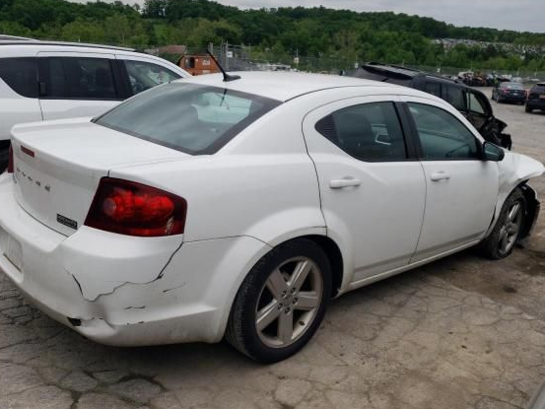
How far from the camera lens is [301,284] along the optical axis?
3.11 meters

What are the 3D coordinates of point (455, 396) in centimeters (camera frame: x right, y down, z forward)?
(98, 103, 296)

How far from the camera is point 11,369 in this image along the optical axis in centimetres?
292

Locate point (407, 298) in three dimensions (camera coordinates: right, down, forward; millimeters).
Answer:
(1004, 696, 4130)

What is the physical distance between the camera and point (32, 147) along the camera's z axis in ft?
9.72

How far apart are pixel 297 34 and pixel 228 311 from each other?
76.7 meters

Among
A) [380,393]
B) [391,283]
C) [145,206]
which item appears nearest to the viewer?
[145,206]

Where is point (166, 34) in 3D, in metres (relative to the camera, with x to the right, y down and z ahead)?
(-10.72, -17.07, 56.38)

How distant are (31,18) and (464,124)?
5076 centimetres

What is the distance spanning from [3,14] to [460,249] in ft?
170

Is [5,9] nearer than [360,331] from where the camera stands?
No

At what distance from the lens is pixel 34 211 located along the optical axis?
294 centimetres

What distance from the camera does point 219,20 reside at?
64.5 m

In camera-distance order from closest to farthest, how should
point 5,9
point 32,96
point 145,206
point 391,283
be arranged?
point 145,206 < point 391,283 < point 32,96 < point 5,9

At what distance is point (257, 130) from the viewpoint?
2.96 metres

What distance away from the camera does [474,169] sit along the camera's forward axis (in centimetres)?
426

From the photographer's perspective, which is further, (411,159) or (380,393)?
(411,159)

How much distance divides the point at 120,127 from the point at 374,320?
2.06 meters

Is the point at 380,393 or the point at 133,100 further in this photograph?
the point at 133,100

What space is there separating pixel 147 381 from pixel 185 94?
1.77 m

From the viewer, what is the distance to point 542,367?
10.8ft

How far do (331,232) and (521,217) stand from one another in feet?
9.57

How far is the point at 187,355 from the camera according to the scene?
3168 mm
